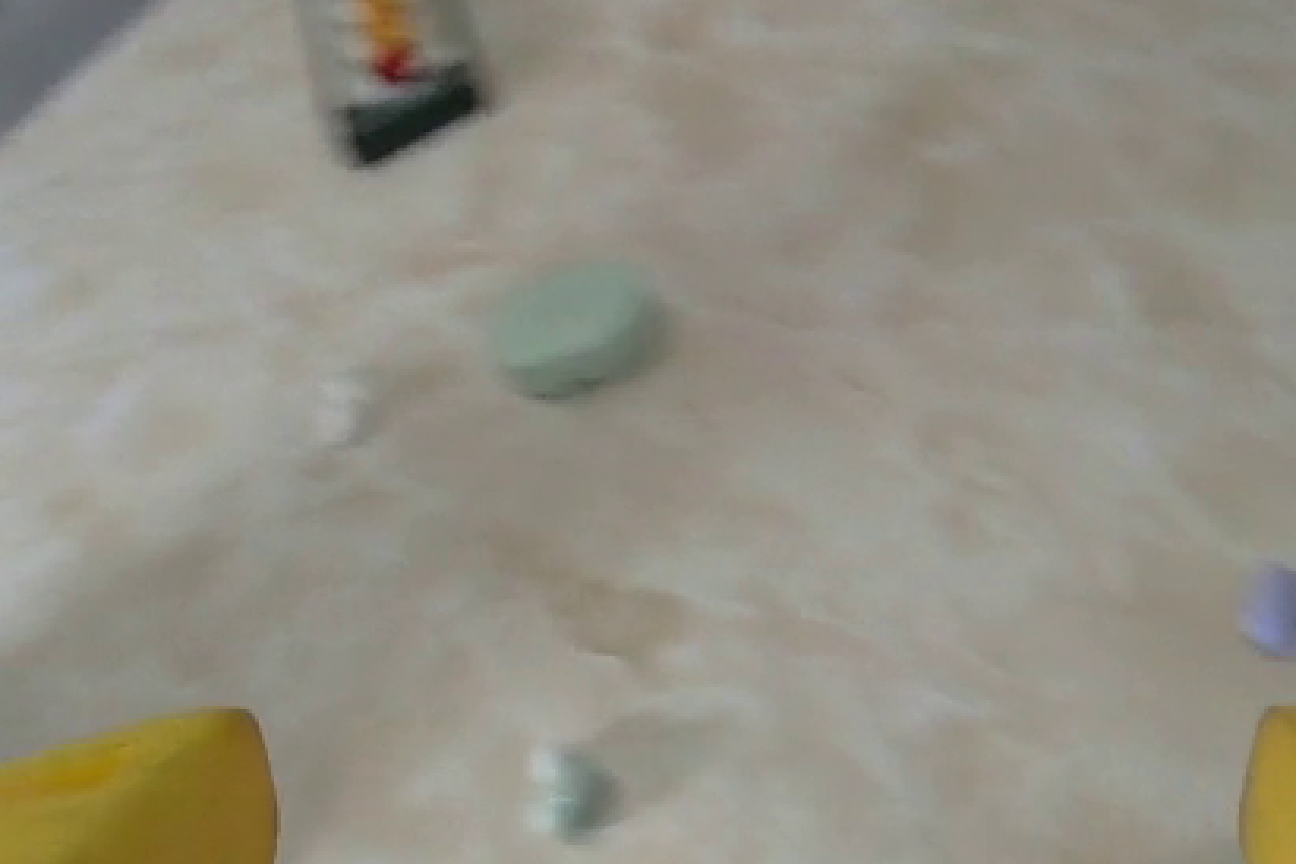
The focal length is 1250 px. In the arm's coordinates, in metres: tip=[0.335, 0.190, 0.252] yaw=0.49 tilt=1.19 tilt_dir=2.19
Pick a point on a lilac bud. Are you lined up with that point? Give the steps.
Lilac bud: pixel (1278, 613)
Spot straight below the gripper: below the picture
Error right in the picture ~ 0.067 m
Error up in the picture ~ 0.109 m
Picture right, in the arm's axes = (cos(yaw), sin(yaw)) = (cos(0.49), sin(0.49)) = (0.882, 0.471)
Picture up, in the arm's axes = (-sin(yaw), cos(yaw)) = (-0.471, 0.882)
Move = error right * picture right + error up * picture up = 0.067 * (0.882, 0.471) + 0.109 * (-0.471, 0.882) = (0.008, 0.128) m
New position = tip + move = (0.335, 0.190) + (0.008, 0.128) = (0.343, 0.318) m
Distance to move = sqrt(0.008**2 + 0.128**2) = 0.128 m
Lined up (within 0.02 m)? 0.128 >= 0.02, so no
